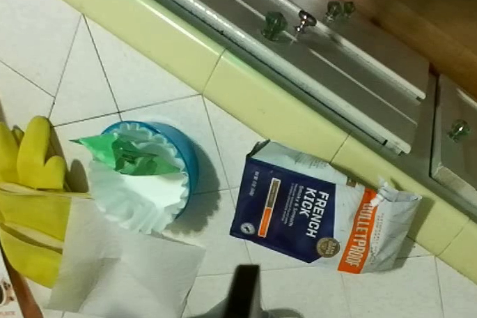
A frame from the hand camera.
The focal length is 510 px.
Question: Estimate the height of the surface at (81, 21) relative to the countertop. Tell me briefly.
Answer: Its height is 0 mm.

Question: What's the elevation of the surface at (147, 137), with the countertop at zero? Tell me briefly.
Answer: Its height is 50 mm.

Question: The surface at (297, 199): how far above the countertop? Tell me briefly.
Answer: It's 71 mm up.

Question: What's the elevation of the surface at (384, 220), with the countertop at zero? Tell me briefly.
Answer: Its height is 58 mm.

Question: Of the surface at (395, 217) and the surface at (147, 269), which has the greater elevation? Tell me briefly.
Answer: It's the surface at (395, 217).

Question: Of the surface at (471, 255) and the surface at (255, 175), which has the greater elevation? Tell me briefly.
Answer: The surface at (255, 175) is higher.

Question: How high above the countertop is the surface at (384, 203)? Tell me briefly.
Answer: It's 56 mm up.

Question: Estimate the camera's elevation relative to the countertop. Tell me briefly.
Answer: It's 511 mm up.

